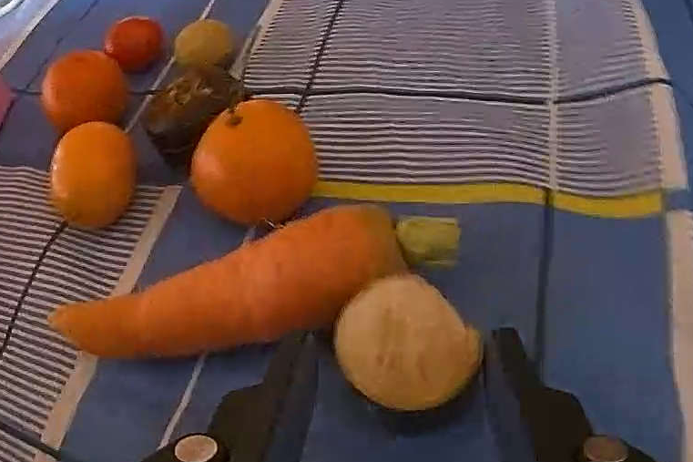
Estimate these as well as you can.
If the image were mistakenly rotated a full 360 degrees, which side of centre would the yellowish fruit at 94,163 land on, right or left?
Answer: left
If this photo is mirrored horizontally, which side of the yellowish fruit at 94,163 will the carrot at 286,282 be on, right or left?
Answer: left
